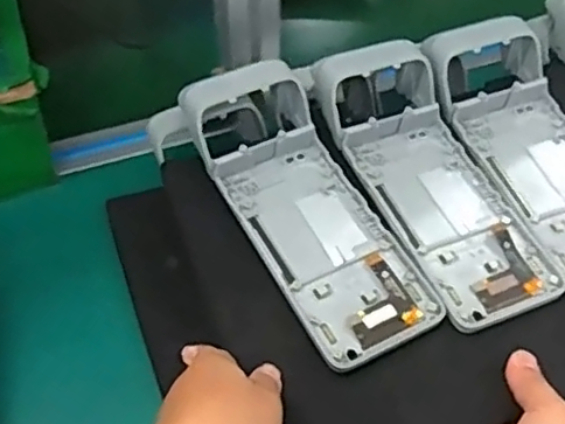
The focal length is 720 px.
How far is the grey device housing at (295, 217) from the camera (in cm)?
46.2
